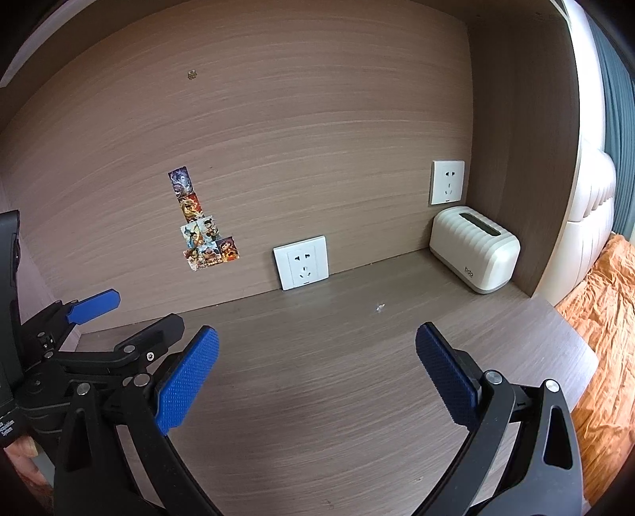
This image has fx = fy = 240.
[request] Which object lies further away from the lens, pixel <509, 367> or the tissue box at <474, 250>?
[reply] the tissue box at <474, 250>
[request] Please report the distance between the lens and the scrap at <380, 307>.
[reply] 37.1 cm
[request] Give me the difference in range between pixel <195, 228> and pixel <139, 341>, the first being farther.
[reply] 22.4 cm
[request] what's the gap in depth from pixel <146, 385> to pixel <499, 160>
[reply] 26.3 cm
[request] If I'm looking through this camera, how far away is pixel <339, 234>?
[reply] 40.5 cm
